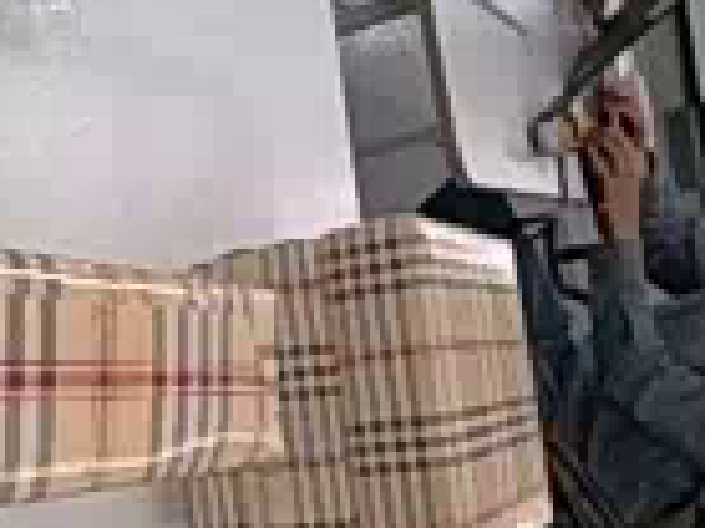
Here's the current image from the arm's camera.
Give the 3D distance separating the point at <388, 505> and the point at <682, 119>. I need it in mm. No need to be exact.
8376
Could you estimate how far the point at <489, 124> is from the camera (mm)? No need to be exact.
1175
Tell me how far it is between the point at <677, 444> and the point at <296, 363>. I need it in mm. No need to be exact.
1516
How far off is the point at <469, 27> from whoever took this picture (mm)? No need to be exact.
1167
